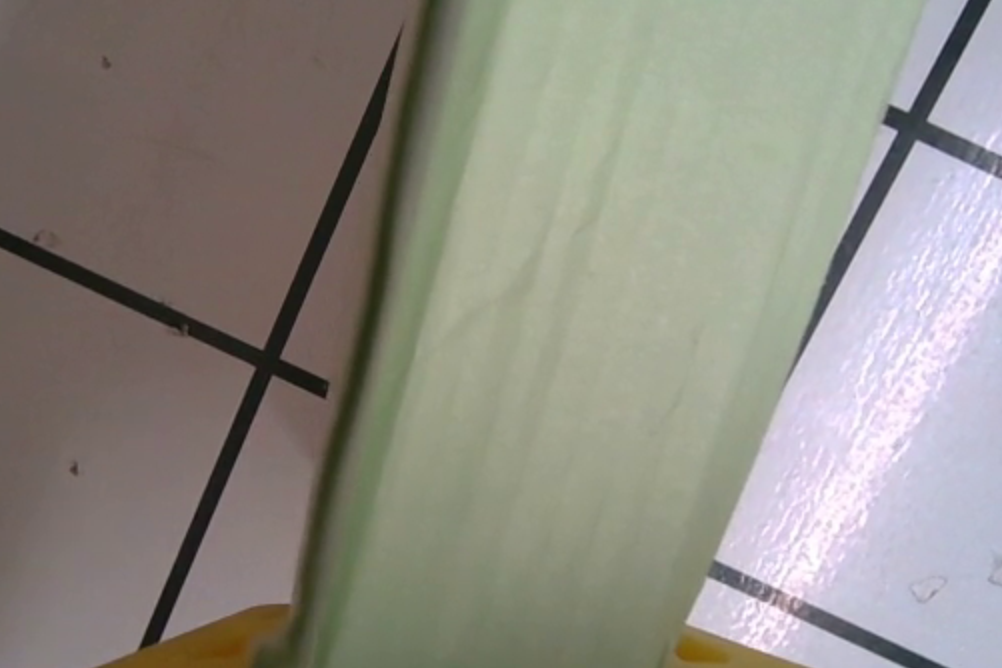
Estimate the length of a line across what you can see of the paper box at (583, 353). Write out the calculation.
True size ≈ 3.5 cm
Edges: (372, 295), (775, 406)
Size in pixels = √((775 − 372)² + (406 − 295)²) = 418 px
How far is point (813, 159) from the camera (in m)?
0.061
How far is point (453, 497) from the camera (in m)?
0.062
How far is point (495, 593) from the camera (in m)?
0.064
